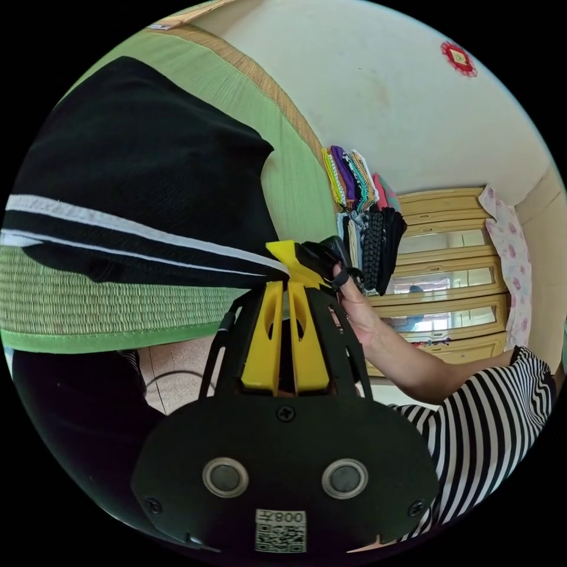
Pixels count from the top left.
Between point 400,169 and point 192,166, the one closer to the camera is point 192,166.
Out of point 244,340 and point 288,182, the one further from the camera is point 288,182.
Comparing how far point 425,313 and point 367,192 are from the camera, the farther is point 425,313.
Point 192,166 and point 289,204 sit about 25.8 centimetres from each other.
In camera coordinates, point 289,204 has a depth of 38.4 centimetres.
